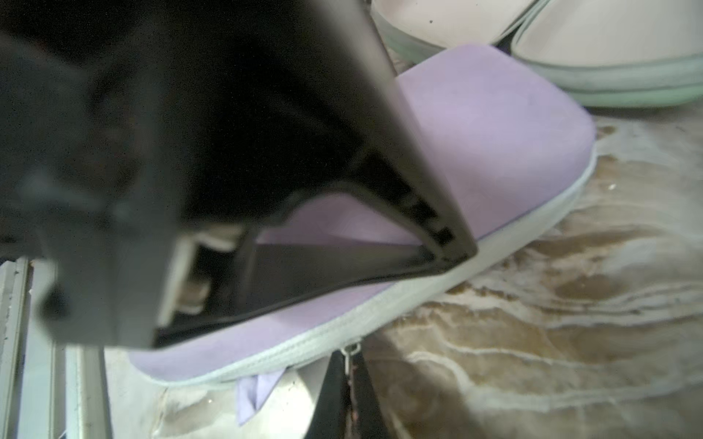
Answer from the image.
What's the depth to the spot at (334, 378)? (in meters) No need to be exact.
approx. 0.08m
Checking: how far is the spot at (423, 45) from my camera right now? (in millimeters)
approx. 148mm
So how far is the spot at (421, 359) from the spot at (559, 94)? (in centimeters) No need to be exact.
approx. 10cm
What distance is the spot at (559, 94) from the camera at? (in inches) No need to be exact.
approx. 3in
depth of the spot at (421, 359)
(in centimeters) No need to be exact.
approx. 9cm
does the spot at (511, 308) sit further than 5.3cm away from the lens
yes
